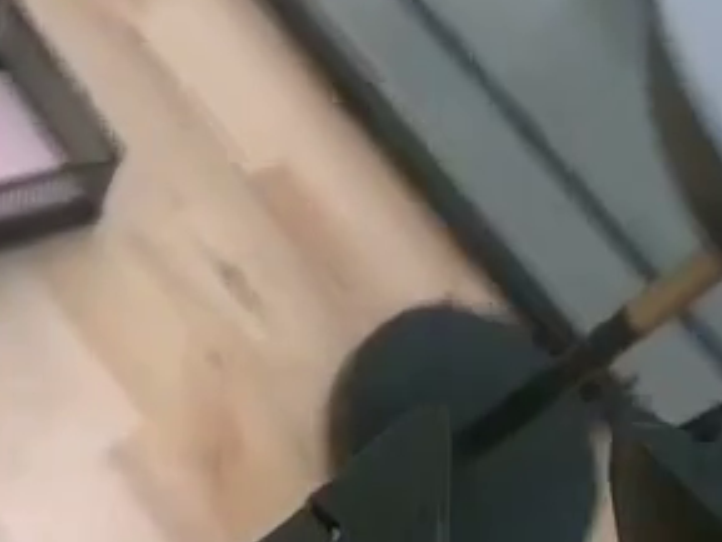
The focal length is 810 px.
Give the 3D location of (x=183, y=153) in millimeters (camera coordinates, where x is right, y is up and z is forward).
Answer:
(-93, 63, 451)

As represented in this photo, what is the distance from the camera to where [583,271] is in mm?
1901

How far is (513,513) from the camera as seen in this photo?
0.392 meters

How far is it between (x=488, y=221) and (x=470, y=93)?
5.407 ft

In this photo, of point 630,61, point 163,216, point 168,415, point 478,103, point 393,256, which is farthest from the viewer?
point 630,61

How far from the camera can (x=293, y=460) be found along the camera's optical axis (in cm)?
38.1

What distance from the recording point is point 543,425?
43.0 cm

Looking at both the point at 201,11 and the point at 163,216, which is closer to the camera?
the point at 163,216

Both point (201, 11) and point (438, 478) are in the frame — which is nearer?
point (438, 478)

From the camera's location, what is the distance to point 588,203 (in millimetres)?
2064

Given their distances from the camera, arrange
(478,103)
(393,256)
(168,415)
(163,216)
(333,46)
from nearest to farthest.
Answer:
1. (168,415)
2. (163,216)
3. (393,256)
4. (333,46)
5. (478,103)

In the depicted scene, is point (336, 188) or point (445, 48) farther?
point (445, 48)

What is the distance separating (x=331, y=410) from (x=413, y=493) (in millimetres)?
328

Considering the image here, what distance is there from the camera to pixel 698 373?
1.892 m

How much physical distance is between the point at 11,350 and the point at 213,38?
0.783 feet

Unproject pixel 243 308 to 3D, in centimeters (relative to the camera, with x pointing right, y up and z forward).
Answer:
(-5.7, -1.9, 41.5)

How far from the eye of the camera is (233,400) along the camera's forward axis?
1.264ft

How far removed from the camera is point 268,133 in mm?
487

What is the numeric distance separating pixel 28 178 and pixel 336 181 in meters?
0.181

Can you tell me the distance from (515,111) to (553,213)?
334 millimetres

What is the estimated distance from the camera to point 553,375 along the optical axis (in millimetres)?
357

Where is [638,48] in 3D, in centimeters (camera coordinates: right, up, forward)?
(92.9, 74.4, 264.0)

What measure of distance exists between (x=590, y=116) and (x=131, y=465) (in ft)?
7.036
